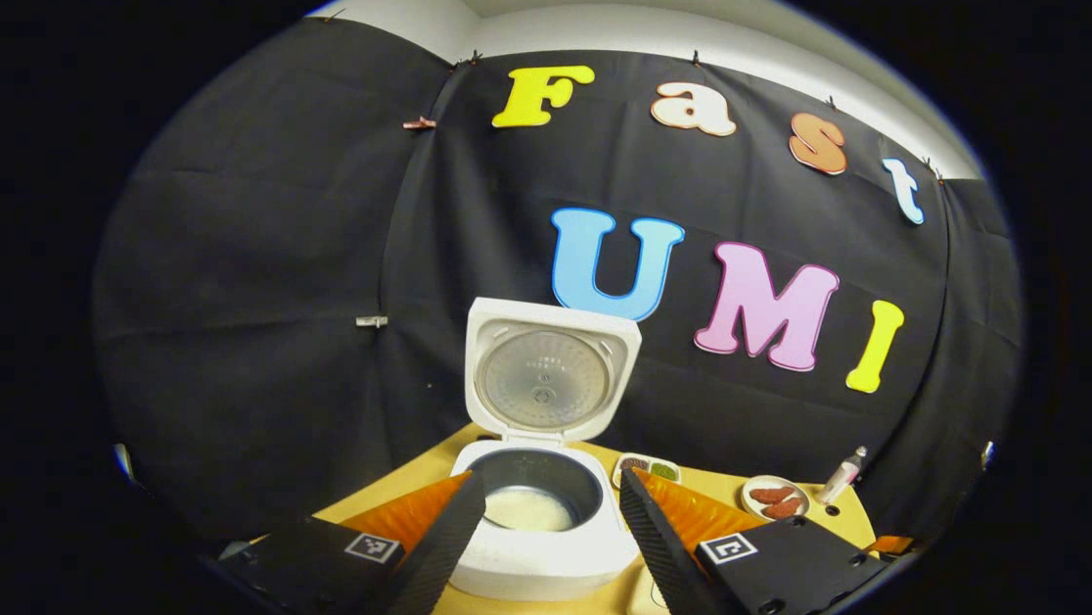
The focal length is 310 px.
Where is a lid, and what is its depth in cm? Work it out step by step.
Location: (549, 354)
Edge pixels: (465, 364), (626, 383)
Size in the image = √((626 - 465)² + (383 - 364)²) = 162 px
Actual size ≈ 23.9 cm
Distance from the camera = focal length × actual size / size in the image = 310 × 23.9 / 162 = 45.7 cm
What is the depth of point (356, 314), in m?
0.785
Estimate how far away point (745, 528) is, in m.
0.072
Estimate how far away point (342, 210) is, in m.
0.643
